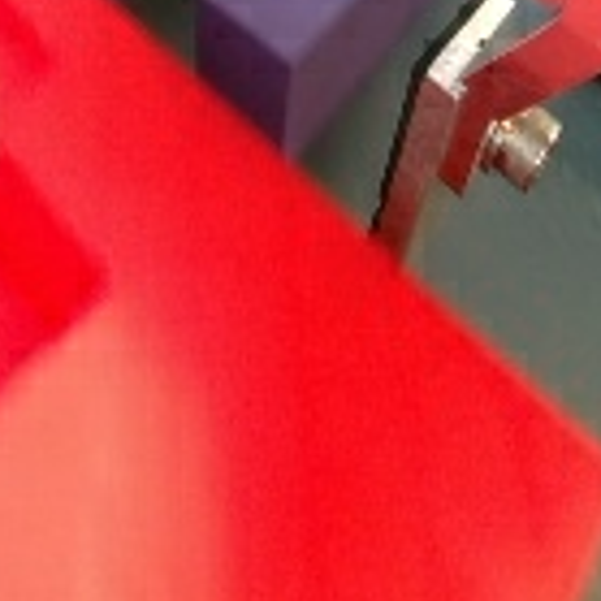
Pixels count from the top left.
Question: which is deeper point 261,75 or point 136,153
Answer: Point 261,75.

Question: Looking at this photo, what's the depth of point 214,28?
Answer: About 159 millimetres.

Question: Work out how far point 352,36 is from the camera's viewpoint.
Answer: About 172 millimetres.

Question: What's the depth of point 248,97 in this frame?
Answer: About 165 millimetres.

Question: Does point 54,559 or point 469,214 sit farther from the camera?
Answer: Point 469,214.

